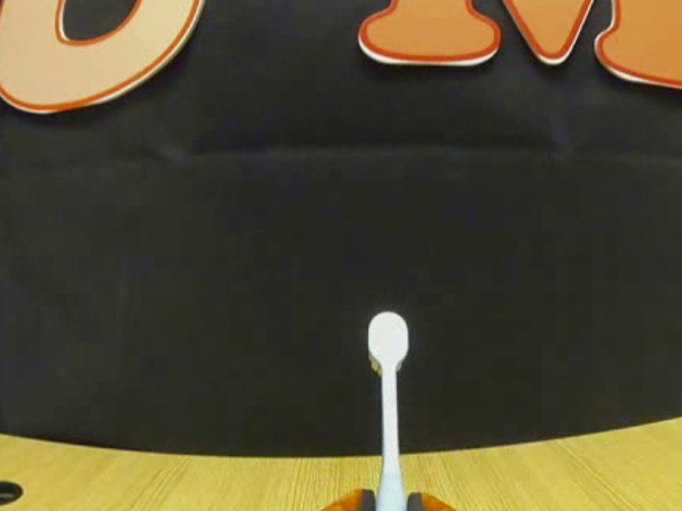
Prompt: How much distance separates the camera from the spot at [134, 408]? No need to be exact.
Response: Approximately 50 cm.

Prompt: Depth estimate for the spot at [286, 129], please. No need to be exact.
Response: 46 cm from the camera.

Prompt: How far away from the viewer does the spot at [276, 400] sit? No need to be exact.
Response: It's roughly 49 cm from the lens.

Prompt: ok so the spot at [417, 503] and the spot at [275, 30], which one is further away from the camera in this shot
Response: The spot at [275, 30], it's more distant.

Prompt: Can you estimate how far the spot at [286, 129] is from the spot at [177, 149]? No need to be exact.
Response: approx 10 cm

Prompt: how about the spot at [177, 149], is it farther than 30 cm from the camera
Answer yes or no.
Response: yes

Prompt: In this picture, how far from the camera is the spot at [54, 318]? No need to be exact.
Response: The camera is 49 cm from the spot at [54, 318].

Prompt: What is the true 3D distance from the spot at [417, 503] to the spot at [276, 400]? No need to be exact.
Response: approx 39 cm

